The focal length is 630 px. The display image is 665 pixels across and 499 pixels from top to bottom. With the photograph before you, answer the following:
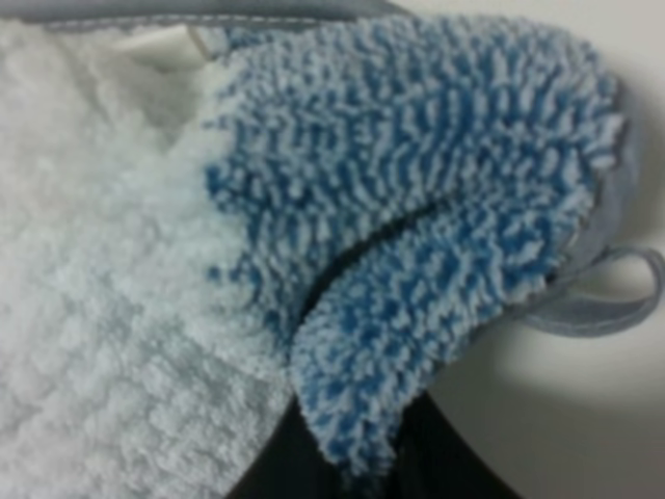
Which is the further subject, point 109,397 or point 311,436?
point 109,397

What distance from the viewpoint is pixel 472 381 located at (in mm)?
118

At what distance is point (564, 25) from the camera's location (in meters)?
0.104

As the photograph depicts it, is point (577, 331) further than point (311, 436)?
Yes

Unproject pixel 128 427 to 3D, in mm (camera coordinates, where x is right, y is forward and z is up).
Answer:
(-31, 97, -27)

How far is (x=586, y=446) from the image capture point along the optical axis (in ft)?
0.351

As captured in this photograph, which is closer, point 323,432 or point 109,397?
point 323,432

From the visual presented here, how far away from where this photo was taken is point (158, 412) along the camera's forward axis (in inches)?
4.25

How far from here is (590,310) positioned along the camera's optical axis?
11.2 centimetres

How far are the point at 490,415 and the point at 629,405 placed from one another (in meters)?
0.028

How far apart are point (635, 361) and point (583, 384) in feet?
0.039

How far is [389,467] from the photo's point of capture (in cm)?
8.2

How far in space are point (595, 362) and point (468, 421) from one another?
1.00 inches

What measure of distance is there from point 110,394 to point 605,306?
0.089 meters

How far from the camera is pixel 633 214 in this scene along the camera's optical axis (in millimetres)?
110

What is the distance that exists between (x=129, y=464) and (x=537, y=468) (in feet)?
0.244

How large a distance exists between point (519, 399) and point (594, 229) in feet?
0.113

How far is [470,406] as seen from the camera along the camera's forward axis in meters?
0.119

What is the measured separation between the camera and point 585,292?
0.370 ft

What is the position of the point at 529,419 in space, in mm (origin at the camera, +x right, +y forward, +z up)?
(36, 119, -31)

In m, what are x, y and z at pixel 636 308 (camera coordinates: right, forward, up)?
(0.053, 0.112, -0.010)
